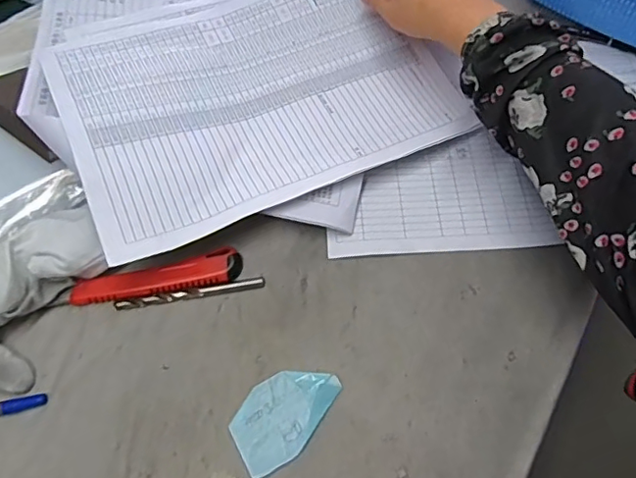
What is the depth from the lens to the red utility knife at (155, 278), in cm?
38.5
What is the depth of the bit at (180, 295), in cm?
38.1
